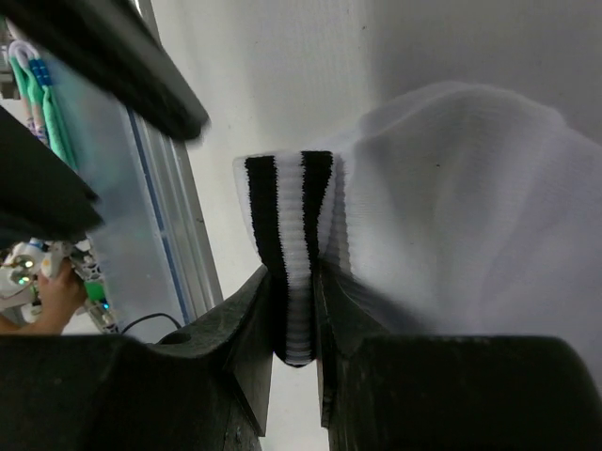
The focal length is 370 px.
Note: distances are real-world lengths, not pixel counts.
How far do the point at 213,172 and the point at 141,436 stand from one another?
0.595 feet

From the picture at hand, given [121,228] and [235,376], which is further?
[121,228]

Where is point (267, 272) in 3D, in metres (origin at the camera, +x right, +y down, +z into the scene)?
(-0.014, 0.017, 0.128)

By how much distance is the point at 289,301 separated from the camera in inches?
5.07

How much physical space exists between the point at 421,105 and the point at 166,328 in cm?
36.9

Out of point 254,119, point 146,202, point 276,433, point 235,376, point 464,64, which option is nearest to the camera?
point 235,376

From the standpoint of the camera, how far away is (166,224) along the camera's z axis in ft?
0.96

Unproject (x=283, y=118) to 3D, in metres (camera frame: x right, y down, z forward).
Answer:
(-0.010, -0.042, 0.149)

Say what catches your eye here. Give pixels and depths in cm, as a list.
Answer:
- white sock (451, 178): 9.9 cm

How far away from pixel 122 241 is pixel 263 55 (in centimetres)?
37.5

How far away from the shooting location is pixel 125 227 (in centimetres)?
41.7

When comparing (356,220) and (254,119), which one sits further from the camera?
(254,119)

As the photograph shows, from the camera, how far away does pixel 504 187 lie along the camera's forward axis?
90 millimetres

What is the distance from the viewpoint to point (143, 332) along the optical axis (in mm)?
505

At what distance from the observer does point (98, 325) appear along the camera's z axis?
74.3 cm

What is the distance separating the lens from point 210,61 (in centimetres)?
18.1

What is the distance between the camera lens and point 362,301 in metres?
0.13

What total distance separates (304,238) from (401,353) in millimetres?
94
